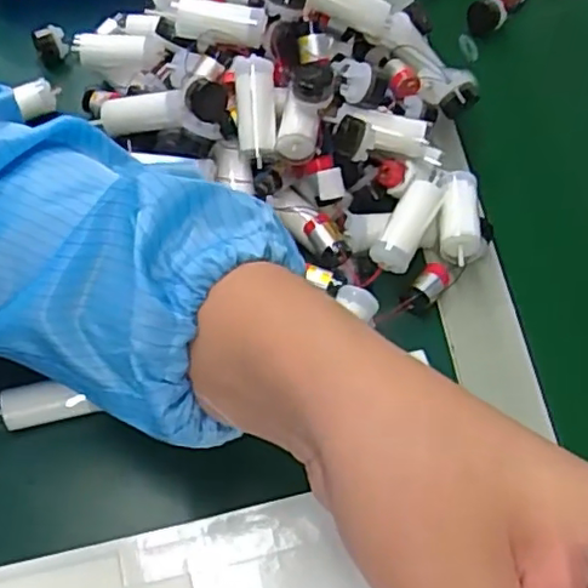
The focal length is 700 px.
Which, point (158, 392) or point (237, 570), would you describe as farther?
point (237, 570)

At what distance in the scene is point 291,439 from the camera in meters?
0.229

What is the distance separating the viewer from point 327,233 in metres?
0.368

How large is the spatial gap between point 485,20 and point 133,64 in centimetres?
25.4

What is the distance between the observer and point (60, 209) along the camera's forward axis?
26.6 centimetres

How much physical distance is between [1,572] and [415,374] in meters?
0.214

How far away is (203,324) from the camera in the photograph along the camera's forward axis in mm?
235

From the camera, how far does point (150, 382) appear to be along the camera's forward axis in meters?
0.237

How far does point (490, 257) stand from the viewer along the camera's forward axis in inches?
15.95

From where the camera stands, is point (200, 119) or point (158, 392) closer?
point (158, 392)

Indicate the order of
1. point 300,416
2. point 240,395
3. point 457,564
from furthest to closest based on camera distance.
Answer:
point 240,395
point 300,416
point 457,564

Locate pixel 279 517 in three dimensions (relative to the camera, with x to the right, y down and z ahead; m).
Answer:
(-0.007, 0.101, 0.320)

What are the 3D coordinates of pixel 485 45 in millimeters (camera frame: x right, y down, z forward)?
(142, -185, 531)

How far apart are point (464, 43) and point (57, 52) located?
28.8cm

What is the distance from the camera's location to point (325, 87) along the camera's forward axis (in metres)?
0.358

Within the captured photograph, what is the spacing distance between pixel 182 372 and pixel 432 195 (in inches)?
7.52

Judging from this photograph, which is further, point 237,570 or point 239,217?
point 237,570

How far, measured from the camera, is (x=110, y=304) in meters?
0.254

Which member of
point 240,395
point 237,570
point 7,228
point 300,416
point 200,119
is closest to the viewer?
point 300,416

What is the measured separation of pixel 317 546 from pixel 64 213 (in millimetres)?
180

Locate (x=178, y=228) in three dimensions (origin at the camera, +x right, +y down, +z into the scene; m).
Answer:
(-0.039, -0.022, 0.239)

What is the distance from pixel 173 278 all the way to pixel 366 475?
9.2 cm

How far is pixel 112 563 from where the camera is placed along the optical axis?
31.1cm
